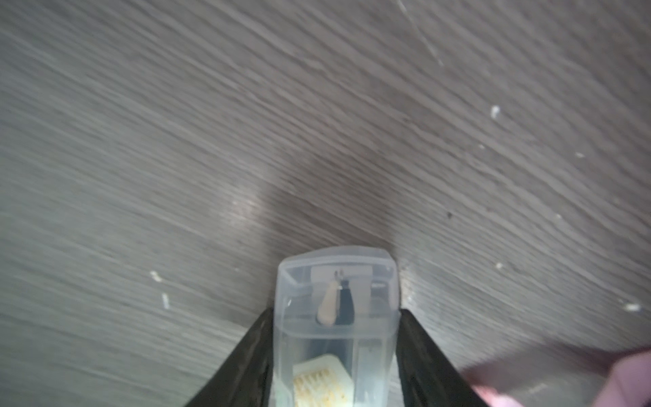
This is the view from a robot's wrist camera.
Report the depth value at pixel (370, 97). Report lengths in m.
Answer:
About 0.072 meters
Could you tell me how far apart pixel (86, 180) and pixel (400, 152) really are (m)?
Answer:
About 0.104 meters
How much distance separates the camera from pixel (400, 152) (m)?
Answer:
About 0.077 meters
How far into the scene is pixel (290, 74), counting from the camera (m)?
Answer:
About 0.069 meters
